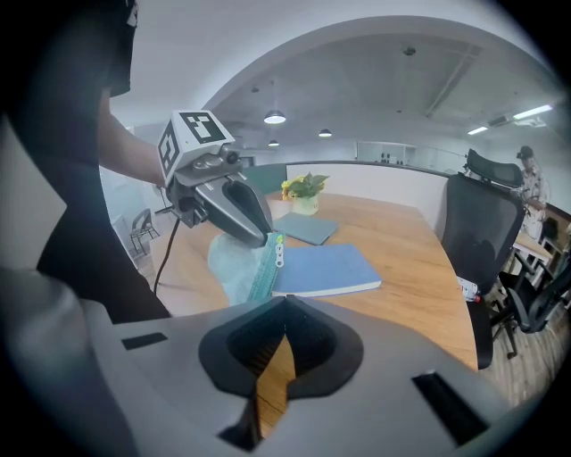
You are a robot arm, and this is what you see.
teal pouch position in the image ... x=239, y=264
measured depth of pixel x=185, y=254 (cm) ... 36.1
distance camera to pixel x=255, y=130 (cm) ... 424.0
